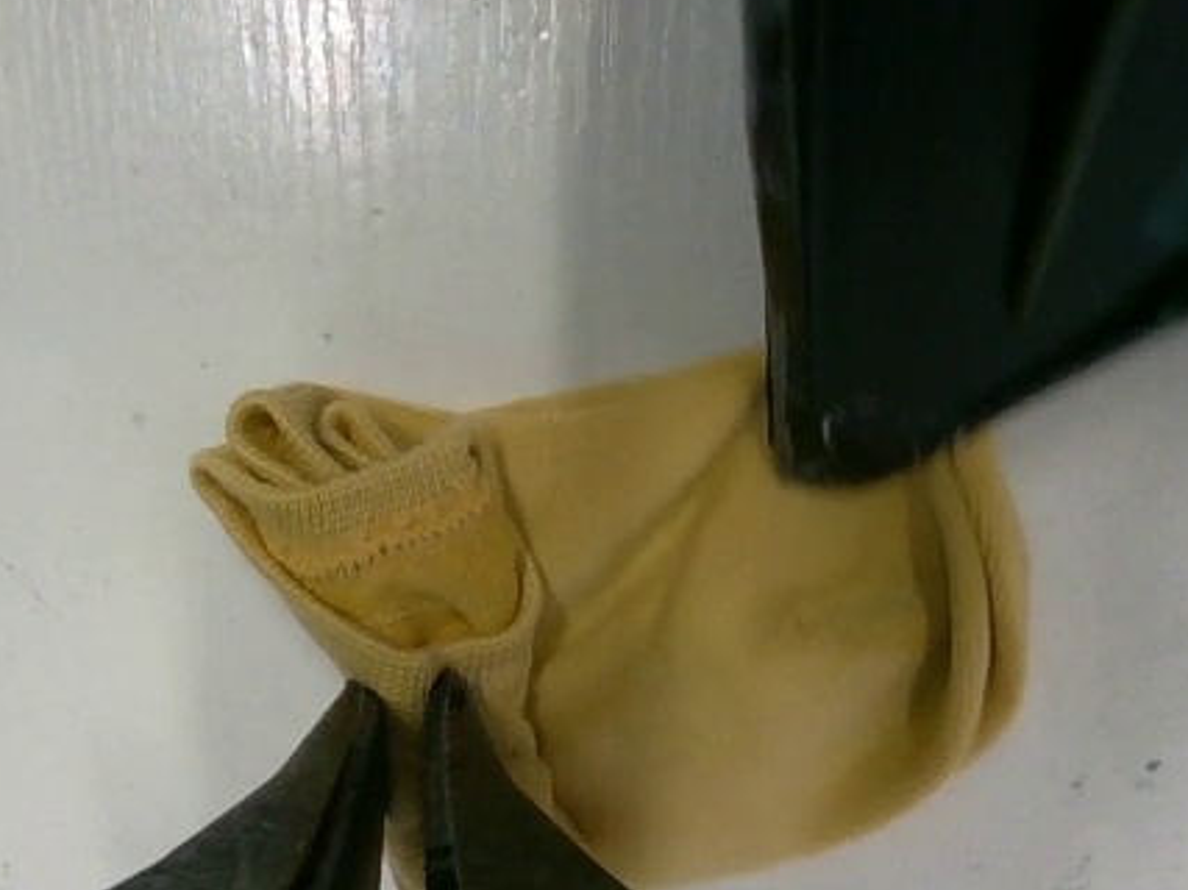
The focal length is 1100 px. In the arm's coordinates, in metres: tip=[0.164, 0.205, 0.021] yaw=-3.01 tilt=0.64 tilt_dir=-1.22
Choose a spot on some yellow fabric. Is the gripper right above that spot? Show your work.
Yellow fabric: pixel (721, 660)
Spot straight below the gripper: (406, 708)
Gap right in the image ~ 0.042 m
Gap up in the image ~ 0.007 m
Image right, in the arm's axes = (cos(yaw), sin(yaw)) = (cos(-3.01), sin(-3.01)) = (-0.991, -0.131)
Image up, in the arm's axes = (-sin(yaw), cos(yaw)) = (0.131, -0.991)
Move = gap right * image right + gap up * image up = 0.042 * (-0.991, -0.131) + 0.007 * (0.131, -0.991) = (-0.041, -0.012) m
Goal = tip + move = (0.164, 0.205) + (-0.041, -0.012) = (0.123, 0.193) m
Length of the move = sqrt((-0.041)**2 + (-0.012)**2) = 0.043 m
Lined up (within 0.02 m)? 0.043 >= 0.02, so no
